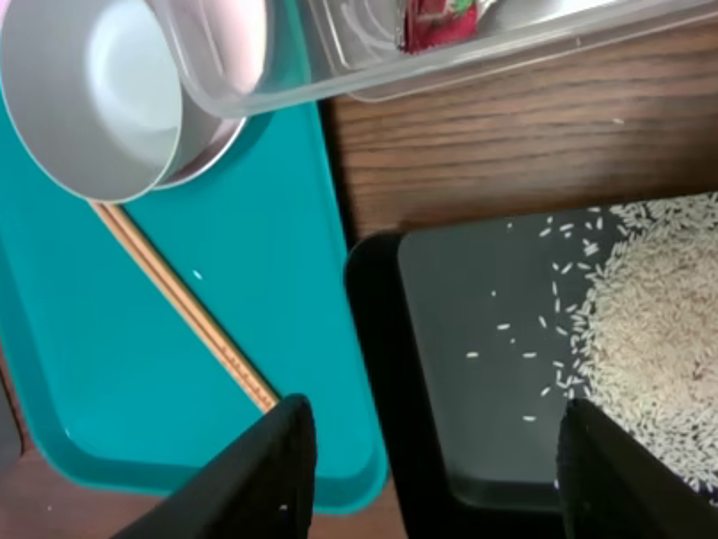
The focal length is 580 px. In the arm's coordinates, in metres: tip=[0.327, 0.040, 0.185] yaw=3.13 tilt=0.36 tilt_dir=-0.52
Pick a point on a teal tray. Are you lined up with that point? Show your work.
Teal tray: pixel (137, 408)
Going straight down, the gripper lands at: (566, 191)
Error right in the image ≈ -0.292 m
Error up in the image ≈ -0.182 m
Image right, in the arm's axes = (cos(yaw), sin(yaw)) = (cos(3.13), sin(3.13)) = (-1.000, 0.012)
Image up, in the arm's axes = (-sin(yaw), cos(yaw)) = (-0.012, -1.000)
Move = error right × image right + error up × image up = -0.292 × (-1.000, 0.012) + (-0.182) × (-0.012, -1.000) = (0.294, 0.178) m
Target = tip + move = (0.327, 0.040) + (0.294, 0.178) = (0.621, 0.218) m
Length of the move = √(0.294² + 0.178²) = 0.344 m
Lined up (within 0.02 m)? 0.344 ≥ 0.02, so no
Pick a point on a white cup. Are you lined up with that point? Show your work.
White cup: pixel (109, 130)
Going straight down, the gripper lands at: (566, 191)
Error right in the image ≈ -0.268 m
Error up in the image ≈ 0.019 m
Image right, in the arm's axes = (cos(yaw), sin(yaw)) = (cos(3.13), sin(3.13)) = (-1.000, 0.012)
Image up, in the arm's axes = (-sin(yaw), cos(yaw)) = (-0.012, -1.000)
Move = error right × image right + error up × image up = -0.268 × (-1.000, 0.012) + 0.019 × (-0.012, -1.000) = (0.268, -0.022) m
Target = tip + move = (0.327, 0.040) + (0.268, -0.022) = (0.595, 0.018) m
Length of the move = √(0.268² + (-0.022)²) = 0.269 m
Lined up (within 0.02 m)? 0.269 ≥ 0.02, so no
